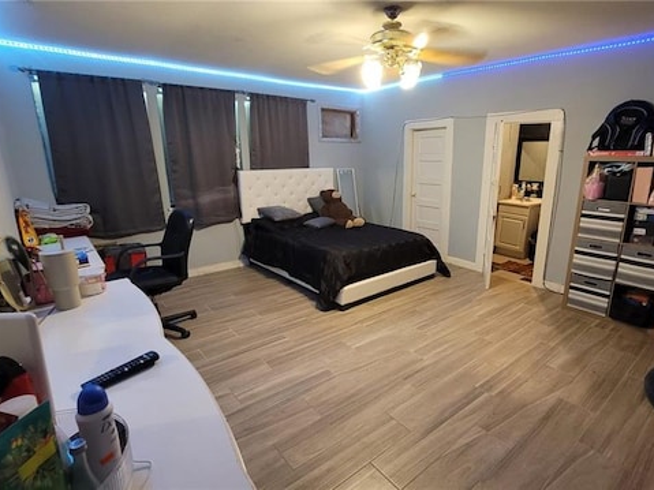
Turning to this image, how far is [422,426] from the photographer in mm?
1959

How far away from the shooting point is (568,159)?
334 cm

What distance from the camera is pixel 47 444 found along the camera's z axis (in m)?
0.66

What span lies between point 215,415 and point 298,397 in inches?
54.4

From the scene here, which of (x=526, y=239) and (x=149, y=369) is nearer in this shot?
(x=149, y=369)

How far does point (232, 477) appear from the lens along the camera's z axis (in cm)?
78

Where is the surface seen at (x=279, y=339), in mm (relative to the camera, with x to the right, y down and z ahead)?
(-363, 750, 2956)

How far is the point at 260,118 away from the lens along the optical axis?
459 centimetres

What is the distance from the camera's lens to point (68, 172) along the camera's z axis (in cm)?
368

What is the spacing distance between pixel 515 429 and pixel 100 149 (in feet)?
13.7

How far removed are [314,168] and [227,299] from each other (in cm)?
232

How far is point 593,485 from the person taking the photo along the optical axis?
154cm

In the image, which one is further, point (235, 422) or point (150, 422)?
point (235, 422)

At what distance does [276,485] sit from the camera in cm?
168

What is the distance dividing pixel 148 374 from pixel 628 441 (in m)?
2.27

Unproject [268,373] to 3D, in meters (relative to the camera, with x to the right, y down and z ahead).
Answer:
(-0.38, 0.86, 2.50)

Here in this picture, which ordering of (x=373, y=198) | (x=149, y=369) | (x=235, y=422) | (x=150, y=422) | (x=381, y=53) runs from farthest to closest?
1. (x=373, y=198)
2. (x=381, y=53)
3. (x=235, y=422)
4. (x=149, y=369)
5. (x=150, y=422)

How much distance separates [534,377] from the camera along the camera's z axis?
90.8 inches

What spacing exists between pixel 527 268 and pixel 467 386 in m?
2.87

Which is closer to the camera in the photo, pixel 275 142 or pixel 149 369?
pixel 149 369

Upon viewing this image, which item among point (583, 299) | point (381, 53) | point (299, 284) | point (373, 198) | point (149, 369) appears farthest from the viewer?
point (373, 198)

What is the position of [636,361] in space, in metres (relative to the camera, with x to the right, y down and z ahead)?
(2.21, 0.83, 2.39)

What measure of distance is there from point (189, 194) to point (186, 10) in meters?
2.21
